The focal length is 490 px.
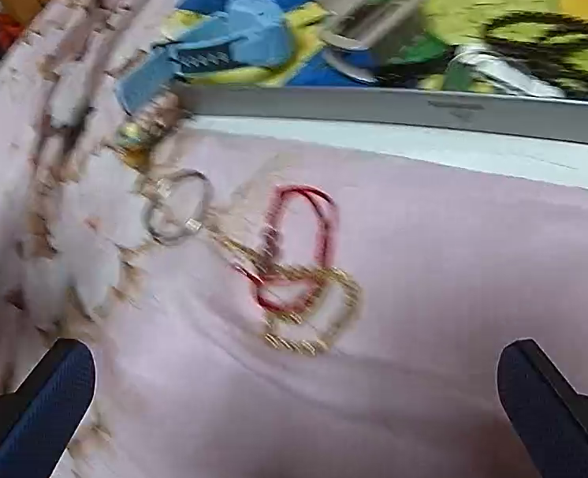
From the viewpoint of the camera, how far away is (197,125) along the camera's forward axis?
11.33 inches

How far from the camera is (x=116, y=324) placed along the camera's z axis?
9.08 inches

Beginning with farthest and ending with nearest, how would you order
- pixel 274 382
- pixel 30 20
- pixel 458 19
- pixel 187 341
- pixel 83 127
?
pixel 30 20, pixel 83 127, pixel 458 19, pixel 187 341, pixel 274 382

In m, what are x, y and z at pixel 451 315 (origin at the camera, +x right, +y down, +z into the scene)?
(0.057, 0.028, 0.169)

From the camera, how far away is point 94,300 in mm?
247

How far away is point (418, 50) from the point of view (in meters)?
0.237

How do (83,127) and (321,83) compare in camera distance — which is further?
(83,127)

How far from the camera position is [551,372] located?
8.7cm

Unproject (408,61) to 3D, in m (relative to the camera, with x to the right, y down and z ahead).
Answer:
(0.059, -0.091, 0.233)

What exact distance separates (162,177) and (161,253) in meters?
0.056

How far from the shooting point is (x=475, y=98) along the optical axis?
17.6 centimetres

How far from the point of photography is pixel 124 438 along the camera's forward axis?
0.632ft

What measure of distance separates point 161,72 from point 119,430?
0.188 meters

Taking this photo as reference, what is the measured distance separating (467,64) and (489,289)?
0.108 m

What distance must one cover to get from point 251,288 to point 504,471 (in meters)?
0.127

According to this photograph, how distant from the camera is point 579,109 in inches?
6.11

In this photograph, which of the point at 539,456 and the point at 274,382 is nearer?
the point at 539,456
